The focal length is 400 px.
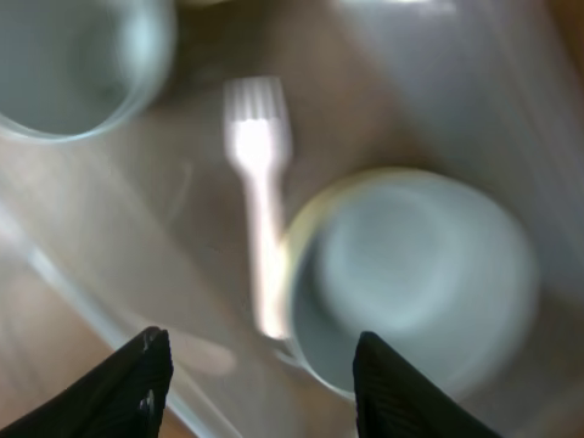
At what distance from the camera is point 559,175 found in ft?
0.89

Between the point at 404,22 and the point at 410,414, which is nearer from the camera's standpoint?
the point at 410,414

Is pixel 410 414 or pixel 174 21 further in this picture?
pixel 174 21

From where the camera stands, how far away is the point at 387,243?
26.1cm

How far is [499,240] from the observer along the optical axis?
0.882 ft

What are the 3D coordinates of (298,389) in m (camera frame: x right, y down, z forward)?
(0.004, 0.120, 0.279)

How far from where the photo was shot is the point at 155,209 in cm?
23.4

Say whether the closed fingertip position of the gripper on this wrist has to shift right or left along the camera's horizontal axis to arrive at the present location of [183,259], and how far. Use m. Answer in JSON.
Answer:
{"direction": "left", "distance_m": 0.060}

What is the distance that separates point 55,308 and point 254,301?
0.13m

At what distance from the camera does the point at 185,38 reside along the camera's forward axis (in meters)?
0.21

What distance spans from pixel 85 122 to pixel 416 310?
0.24 m

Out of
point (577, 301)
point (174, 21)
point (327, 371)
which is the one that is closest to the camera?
point (174, 21)

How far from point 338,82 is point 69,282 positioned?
206 mm

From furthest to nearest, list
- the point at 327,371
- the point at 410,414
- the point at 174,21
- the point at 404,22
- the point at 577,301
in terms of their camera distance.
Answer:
the point at 577,301 > the point at 327,371 > the point at 404,22 > the point at 174,21 > the point at 410,414

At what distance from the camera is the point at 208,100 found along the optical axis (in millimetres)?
225

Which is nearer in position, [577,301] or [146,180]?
[146,180]

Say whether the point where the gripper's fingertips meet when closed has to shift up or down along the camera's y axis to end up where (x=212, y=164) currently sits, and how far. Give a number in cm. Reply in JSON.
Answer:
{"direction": "up", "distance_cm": 6.7}

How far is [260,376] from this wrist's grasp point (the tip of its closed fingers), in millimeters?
193

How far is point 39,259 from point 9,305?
1.49 inches

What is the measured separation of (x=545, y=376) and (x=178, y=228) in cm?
28.9

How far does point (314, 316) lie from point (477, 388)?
14.2 centimetres

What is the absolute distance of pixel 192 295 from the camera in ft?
0.82

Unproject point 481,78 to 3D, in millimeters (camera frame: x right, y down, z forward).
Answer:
(113, -85, 247)

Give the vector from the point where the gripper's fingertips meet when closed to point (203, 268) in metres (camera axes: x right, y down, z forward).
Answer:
(-0.048, -0.003, 0.153)

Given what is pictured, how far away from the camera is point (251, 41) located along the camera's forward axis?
221mm

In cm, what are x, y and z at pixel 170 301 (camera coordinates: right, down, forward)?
(-7.9, 5.3, 24.9)

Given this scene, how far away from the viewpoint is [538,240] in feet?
0.92
